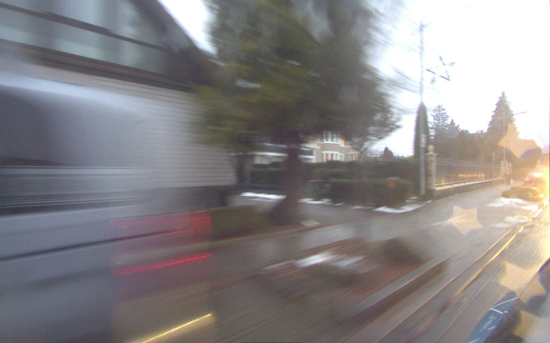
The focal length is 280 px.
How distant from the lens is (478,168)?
74.0 ft

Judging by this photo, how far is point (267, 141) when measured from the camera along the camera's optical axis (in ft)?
22.4

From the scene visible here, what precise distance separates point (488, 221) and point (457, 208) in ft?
8.53

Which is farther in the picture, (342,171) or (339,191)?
(342,171)

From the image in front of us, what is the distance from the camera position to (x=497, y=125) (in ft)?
174

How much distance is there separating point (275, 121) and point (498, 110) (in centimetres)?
6550

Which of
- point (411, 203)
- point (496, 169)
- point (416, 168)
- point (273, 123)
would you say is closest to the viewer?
point (273, 123)

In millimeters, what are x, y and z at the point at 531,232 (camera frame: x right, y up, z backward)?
(6403, -1524, -7006)

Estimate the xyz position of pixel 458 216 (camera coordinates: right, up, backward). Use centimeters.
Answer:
(582, -144, -882)

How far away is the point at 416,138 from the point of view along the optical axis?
45.7 ft

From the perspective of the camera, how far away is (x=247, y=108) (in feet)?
17.2

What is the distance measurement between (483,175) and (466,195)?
1160 centimetres

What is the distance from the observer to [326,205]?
1123cm

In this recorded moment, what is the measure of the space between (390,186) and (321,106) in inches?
226

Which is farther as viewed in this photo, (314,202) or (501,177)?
(501,177)

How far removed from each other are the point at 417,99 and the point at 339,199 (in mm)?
7620

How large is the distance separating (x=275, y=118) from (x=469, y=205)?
10.6 meters

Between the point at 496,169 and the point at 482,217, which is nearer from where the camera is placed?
the point at 482,217

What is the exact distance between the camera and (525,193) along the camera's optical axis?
1460 cm

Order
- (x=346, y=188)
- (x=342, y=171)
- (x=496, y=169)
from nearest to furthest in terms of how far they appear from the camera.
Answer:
(x=346, y=188) < (x=342, y=171) < (x=496, y=169)

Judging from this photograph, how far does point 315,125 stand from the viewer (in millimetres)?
6223

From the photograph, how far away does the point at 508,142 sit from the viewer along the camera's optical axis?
1824 inches

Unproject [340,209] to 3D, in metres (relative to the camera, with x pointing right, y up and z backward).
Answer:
(2.47, -1.40, -10.17)
